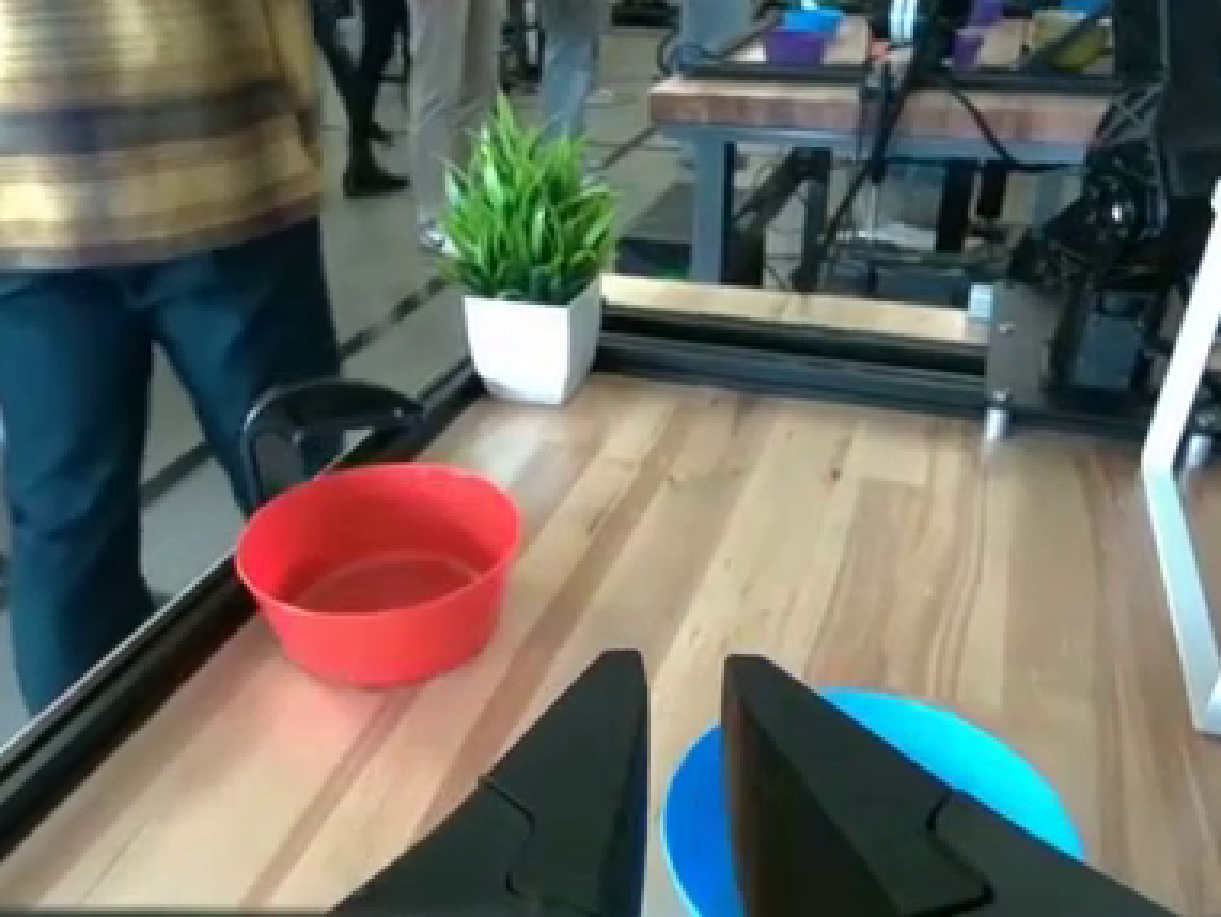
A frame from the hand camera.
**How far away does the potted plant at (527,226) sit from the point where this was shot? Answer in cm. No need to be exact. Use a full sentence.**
Judging by eye, the potted plant at (527,226) is 60 cm from the camera.

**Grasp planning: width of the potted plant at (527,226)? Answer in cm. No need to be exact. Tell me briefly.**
The width of the potted plant at (527,226) is 9 cm.

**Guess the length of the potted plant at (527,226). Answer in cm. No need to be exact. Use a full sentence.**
A ruler laid along the potted plant at (527,226) would read about 16 cm.

